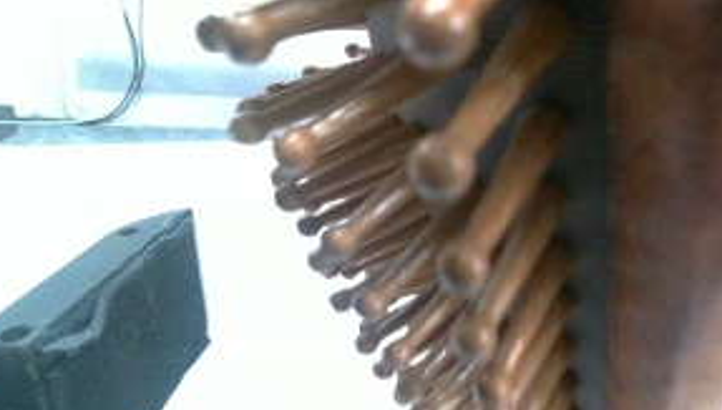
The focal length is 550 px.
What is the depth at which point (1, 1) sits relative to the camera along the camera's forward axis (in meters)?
1.220

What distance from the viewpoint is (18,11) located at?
4.062 ft

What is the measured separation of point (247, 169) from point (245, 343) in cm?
13.1

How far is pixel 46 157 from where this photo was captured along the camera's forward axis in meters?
0.300

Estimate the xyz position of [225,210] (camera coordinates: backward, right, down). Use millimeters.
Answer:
(-282, -67, 3)

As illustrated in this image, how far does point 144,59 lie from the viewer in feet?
4.488

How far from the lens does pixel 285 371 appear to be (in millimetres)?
211

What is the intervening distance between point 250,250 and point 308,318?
46mm

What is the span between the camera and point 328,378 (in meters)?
0.213

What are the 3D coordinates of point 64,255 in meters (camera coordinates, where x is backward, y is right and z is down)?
(-0.250, -0.129, 0.022)

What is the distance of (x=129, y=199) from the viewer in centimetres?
28.6

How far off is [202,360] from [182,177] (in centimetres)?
13.0

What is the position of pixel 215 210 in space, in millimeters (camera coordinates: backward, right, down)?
(-281, -72, 3)

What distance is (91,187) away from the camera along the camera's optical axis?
0.943 feet

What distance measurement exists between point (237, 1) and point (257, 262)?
1214 millimetres

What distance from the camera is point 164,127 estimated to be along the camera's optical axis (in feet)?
4.709
